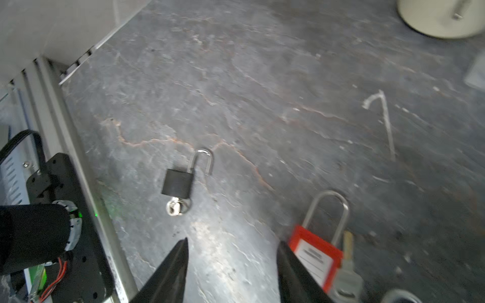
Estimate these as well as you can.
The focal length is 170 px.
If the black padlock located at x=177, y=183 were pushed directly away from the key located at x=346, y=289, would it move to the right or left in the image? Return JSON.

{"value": "left"}

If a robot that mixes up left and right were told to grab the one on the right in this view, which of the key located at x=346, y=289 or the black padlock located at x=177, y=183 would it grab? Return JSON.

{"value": "the black padlock"}

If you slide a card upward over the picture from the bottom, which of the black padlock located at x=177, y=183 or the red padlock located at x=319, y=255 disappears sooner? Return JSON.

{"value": "the red padlock"}

